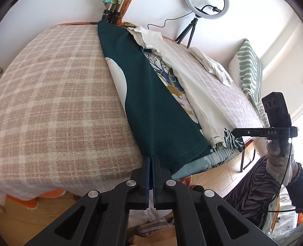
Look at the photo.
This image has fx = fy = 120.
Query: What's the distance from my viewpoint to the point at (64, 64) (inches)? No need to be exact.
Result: ~7 in
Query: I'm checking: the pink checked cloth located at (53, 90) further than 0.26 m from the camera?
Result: No
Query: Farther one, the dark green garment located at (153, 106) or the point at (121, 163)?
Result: The dark green garment located at (153, 106)
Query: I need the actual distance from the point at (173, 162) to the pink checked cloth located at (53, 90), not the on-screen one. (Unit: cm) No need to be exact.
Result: ~20 cm
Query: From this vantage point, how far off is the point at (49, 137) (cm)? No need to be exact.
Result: ~11 cm
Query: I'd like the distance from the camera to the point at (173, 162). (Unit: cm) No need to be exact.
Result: ~14 cm
